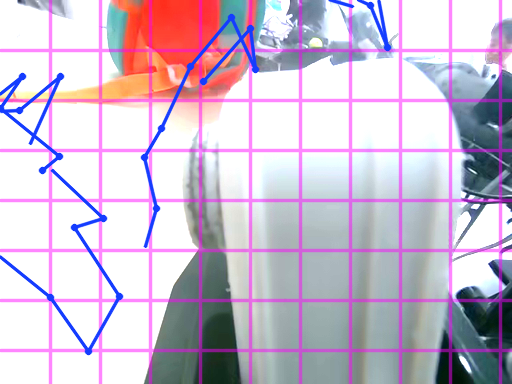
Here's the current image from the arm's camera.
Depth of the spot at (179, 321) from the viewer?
5.9 centimetres
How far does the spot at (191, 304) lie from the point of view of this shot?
6.1 centimetres
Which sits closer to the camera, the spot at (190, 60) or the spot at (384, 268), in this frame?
the spot at (384, 268)
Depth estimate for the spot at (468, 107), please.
30.8 centimetres
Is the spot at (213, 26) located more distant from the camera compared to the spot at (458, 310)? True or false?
true
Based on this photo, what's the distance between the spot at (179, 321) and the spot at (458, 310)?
5.7 centimetres
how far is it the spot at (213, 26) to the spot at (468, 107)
28.2 centimetres
